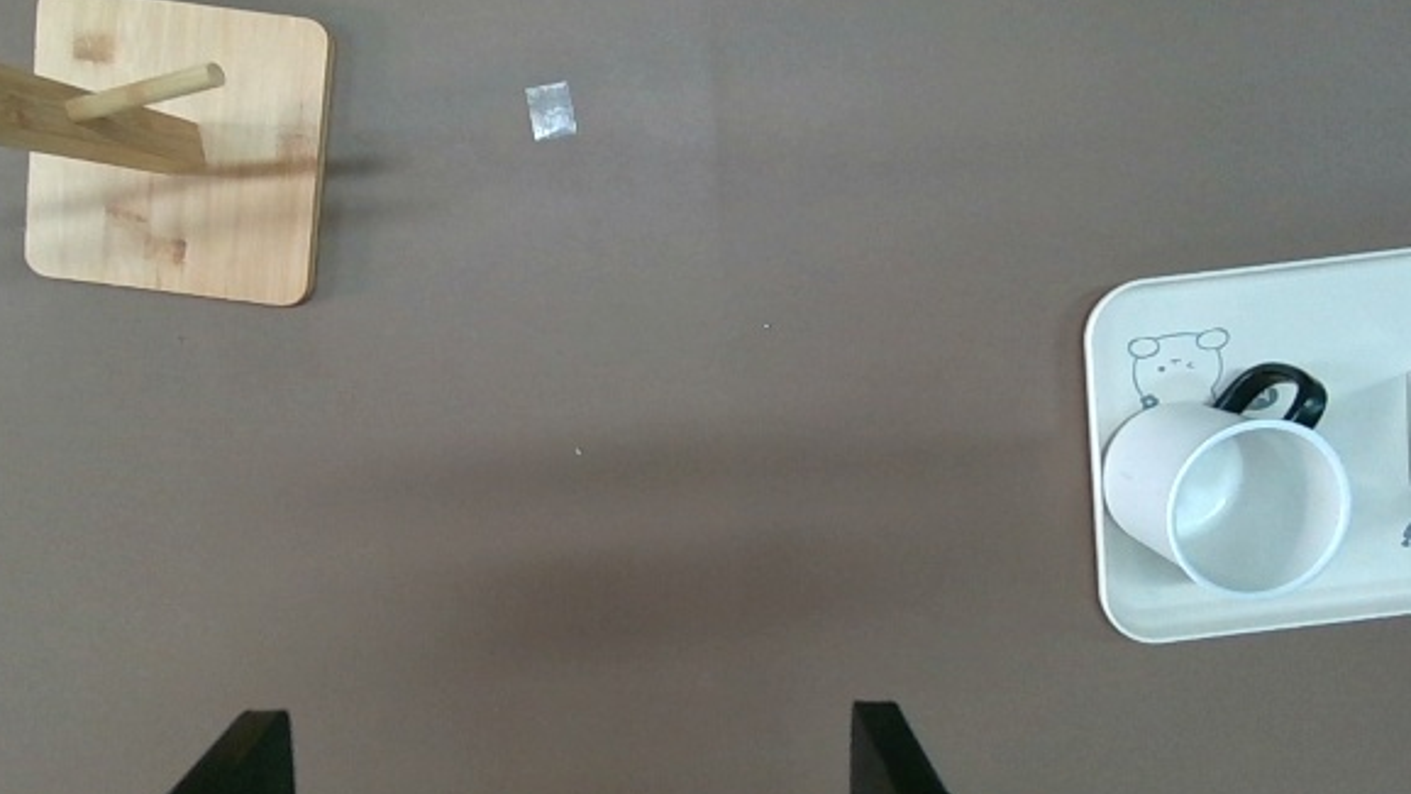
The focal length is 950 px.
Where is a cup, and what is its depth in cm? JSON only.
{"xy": [1241, 499], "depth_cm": 54.4}
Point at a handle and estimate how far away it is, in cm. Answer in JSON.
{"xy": [1260, 377], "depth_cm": 53.1}
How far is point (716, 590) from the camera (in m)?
0.567
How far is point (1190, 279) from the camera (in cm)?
54.6
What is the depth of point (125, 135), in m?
0.449
